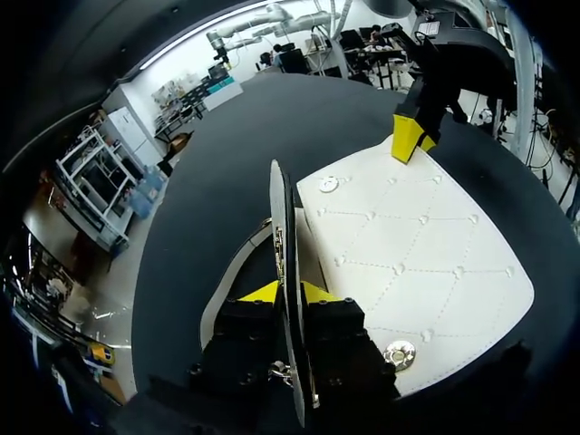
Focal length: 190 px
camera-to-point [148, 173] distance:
109 inches.
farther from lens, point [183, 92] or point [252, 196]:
Point [183, 92].
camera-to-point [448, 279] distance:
3 inches.
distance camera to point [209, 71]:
142 inches.
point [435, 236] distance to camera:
4 inches.
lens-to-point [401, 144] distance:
6 inches.
